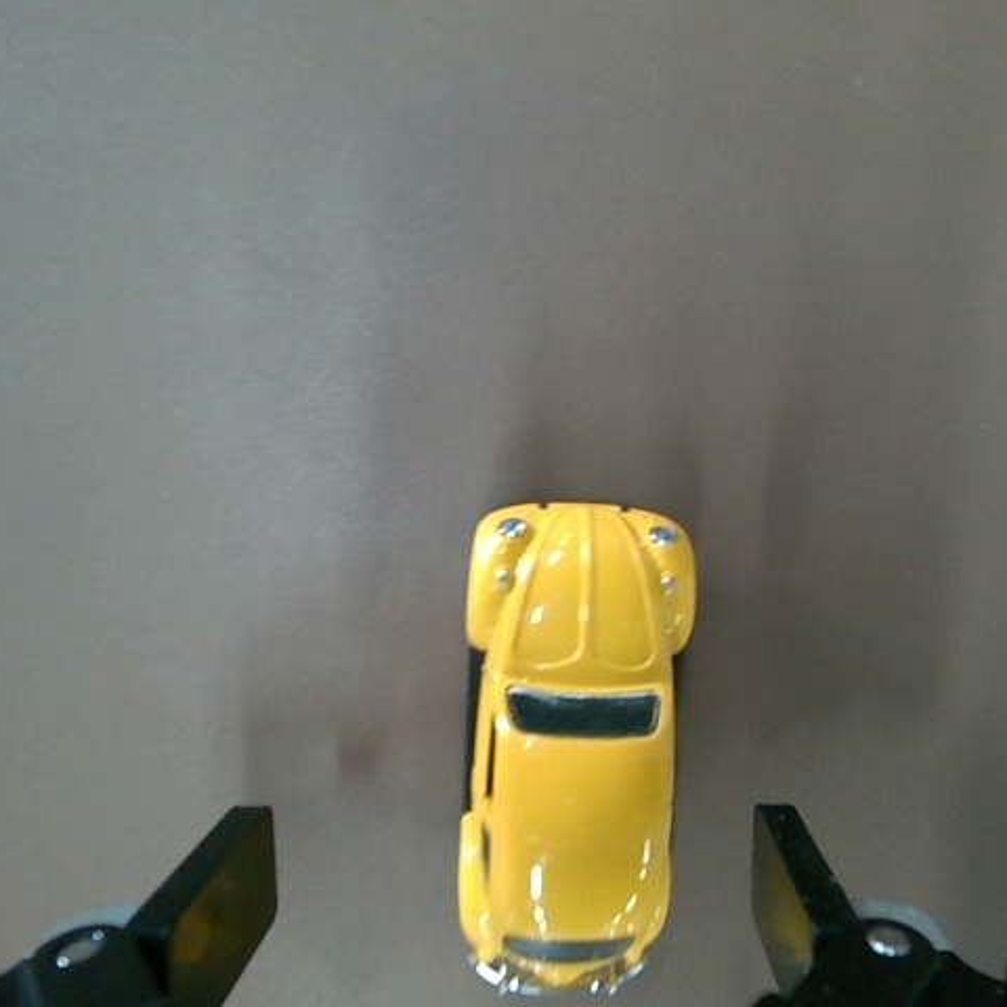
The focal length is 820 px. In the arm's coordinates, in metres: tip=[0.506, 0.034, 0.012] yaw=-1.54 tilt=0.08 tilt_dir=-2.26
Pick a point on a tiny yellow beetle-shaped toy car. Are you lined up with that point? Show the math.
Tiny yellow beetle-shaped toy car: pixel (571, 752)
Going straight down, the gripper lands at: (515, 820)
Gap right in the picture ~ 0.011 m
Gap up in the picture ~ 0.019 m
Picture right, in the arm's axes = (cos(yaw), sin(yaw)) = (cos(-1.54), sin(-1.54)) = (0.031, -1.000)
Picture up, in the arm's axes = (-sin(yaw), cos(yaw)) = (1.000, 0.031)
Move = gap right * picture right + gap up * picture up = 0.011 * (0.031, -1.000) + 0.019 * (1.000, 0.031) = (0.019, -0.010) m
New position = tip + move = (0.506, 0.034) + (0.019, -0.010) = (0.525, 0.024) m
Length of the move = sqrt(0.019**2 + (-0.010)**2) = 0.021 m
Lined up (within 0.02 m)? 0.021 >= 0.02, so no
